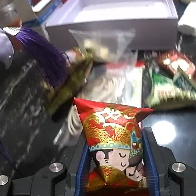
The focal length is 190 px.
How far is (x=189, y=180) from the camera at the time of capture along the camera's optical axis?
6.4 centimetres

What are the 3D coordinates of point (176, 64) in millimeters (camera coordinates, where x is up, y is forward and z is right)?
(45, 238, 109)

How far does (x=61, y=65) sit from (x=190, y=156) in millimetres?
162

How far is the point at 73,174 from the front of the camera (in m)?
0.075

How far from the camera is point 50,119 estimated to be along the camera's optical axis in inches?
9.25

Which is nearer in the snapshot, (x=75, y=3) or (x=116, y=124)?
(x=116, y=124)

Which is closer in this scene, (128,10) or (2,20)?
(2,20)

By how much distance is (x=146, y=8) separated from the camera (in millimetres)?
395

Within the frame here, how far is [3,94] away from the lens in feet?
0.946

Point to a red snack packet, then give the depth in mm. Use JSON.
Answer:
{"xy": [113, 142], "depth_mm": 93}

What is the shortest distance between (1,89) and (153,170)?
302mm

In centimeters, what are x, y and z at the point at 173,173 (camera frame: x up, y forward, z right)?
(-3.3, 7.0, 3.1)

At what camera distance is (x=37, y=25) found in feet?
0.985

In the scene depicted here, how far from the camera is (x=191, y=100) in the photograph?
19.3cm

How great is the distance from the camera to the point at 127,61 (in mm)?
265

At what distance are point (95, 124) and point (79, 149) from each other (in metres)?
0.016

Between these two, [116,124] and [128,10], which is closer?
[116,124]

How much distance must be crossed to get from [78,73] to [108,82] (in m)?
0.037
